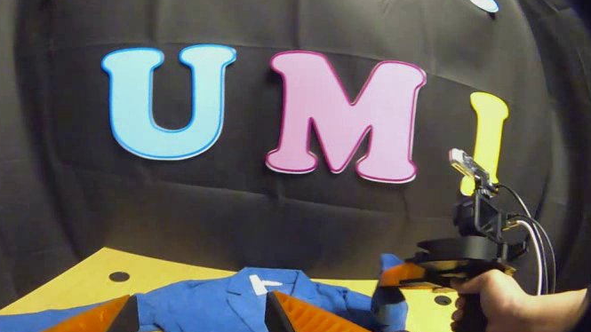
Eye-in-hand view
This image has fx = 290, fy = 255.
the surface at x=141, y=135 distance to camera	57.8 centimetres
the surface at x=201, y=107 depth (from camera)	57.8 centimetres
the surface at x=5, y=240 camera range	48.2 centimetres
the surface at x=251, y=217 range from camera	64.9 centimetres
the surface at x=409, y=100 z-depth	60.0 centimetres
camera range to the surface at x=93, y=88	54.6 centimetres
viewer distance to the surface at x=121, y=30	52.3 centimetres
